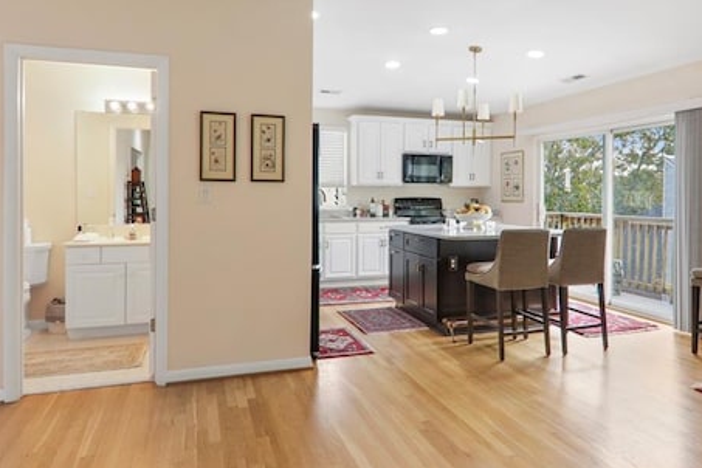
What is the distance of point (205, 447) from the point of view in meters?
2.59

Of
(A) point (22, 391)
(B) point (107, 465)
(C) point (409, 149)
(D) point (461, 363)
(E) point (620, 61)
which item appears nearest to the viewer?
(B) point (107, 465)

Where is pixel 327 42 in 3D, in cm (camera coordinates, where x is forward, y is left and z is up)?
(455, 19, 164)

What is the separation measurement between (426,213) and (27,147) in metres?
4.97

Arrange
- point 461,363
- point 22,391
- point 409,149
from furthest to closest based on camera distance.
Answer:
point 409,149
point 461,363
point 22,391

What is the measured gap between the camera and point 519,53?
4693 millimetres

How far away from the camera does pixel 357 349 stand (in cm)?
419

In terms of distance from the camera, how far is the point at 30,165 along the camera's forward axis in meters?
4.71

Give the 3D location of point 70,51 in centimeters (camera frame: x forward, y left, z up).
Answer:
(315, 161, 105)

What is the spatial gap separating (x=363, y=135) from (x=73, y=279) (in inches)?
162

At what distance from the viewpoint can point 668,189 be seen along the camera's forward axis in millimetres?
5164

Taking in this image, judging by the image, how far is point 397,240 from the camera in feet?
18.2

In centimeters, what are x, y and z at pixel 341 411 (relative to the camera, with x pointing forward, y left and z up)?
(300, 5, -96)

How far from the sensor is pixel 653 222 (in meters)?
5.44

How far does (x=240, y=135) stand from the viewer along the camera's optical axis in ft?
11.3

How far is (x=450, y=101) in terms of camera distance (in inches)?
281

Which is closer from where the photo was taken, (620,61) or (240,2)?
(240,2)

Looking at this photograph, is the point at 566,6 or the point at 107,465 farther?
the point at 566,6

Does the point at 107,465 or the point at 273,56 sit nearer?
the point at 107,465

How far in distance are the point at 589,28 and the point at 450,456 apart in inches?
129

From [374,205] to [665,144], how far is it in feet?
12.4

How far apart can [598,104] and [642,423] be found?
4052 millimetres

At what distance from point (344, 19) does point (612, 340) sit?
3.40 m
